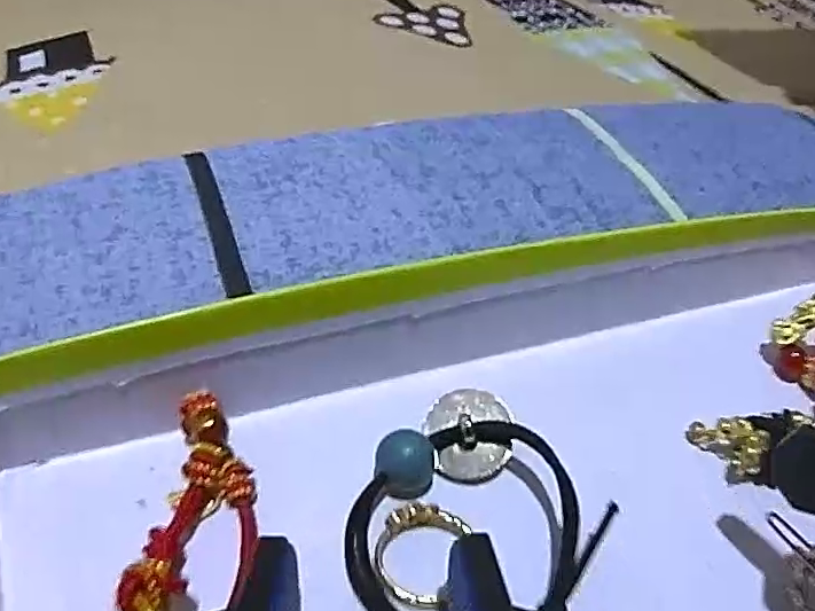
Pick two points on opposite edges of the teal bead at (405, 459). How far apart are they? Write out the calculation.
Real span ≈ 1.5 cm
Endpoints: (405, 429), (405, 500)
Apparent span = 500 - 429 = 71 px
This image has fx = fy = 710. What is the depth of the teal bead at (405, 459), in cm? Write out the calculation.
Distance = focal length · real span / apparent span = 710 · 1.5 / 71 = 15.0 cm
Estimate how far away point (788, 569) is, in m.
0.144
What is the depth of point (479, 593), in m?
0.103
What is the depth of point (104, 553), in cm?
14.0
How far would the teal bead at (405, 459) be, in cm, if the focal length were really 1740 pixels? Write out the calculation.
Distance = focal length · real span / apparent span = 1740 · 1.5 / 71 = 36.8 cm
